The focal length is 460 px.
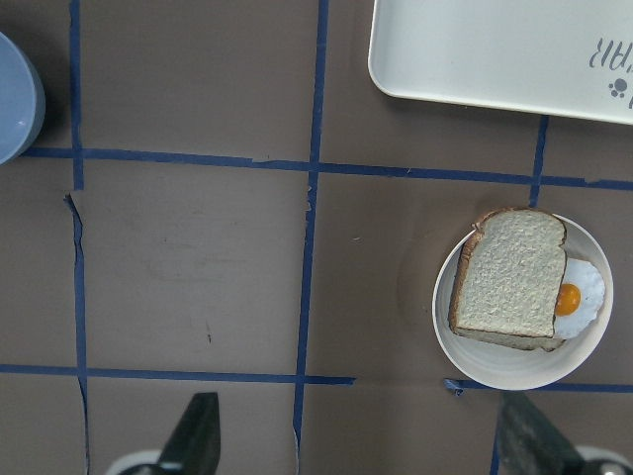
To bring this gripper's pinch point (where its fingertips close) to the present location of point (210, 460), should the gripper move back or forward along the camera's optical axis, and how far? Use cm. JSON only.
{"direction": "back", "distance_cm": 2.6}

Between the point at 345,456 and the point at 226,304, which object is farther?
the point at 345,456

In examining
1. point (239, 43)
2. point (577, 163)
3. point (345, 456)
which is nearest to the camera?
point (239, 43)

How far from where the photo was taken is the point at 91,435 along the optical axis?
51.6 centimetres

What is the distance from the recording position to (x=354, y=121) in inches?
18.61

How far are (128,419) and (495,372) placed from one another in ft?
1.36

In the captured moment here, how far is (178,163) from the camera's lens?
470 millimetres

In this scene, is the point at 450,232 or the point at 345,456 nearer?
the point at 450,232

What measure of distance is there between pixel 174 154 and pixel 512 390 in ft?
1.45

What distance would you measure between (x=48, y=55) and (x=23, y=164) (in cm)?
11.1

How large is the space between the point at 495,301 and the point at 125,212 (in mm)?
394

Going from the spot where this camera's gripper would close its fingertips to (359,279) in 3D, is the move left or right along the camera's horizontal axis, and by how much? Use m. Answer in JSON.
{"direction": "right", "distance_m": 0.032}

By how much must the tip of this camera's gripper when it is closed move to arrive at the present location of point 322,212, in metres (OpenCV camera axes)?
(-0.008, -0.086, 0.327)

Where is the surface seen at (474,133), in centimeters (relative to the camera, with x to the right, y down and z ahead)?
(16.3, -11.2, 48.2)

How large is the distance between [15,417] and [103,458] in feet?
0.35

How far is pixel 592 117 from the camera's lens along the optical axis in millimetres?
478

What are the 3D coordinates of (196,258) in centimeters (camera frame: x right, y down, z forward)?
(-13.1, 2.1, 48.8)

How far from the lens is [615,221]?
0.51 m

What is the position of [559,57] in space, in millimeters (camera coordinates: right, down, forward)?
(248, -187, 472)

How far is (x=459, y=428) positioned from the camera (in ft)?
1.77

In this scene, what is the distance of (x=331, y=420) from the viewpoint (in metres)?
0.53

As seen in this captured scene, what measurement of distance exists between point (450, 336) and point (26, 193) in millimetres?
472

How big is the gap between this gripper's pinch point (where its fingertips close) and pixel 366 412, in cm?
39.8

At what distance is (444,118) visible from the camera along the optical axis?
47.8cm

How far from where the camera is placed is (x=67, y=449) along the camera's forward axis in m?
0.52

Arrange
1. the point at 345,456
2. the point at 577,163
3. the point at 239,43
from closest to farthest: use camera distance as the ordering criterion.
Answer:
the point at 239,43 → the point at 577,163 → the point at 345,456

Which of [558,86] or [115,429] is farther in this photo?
[115,429]
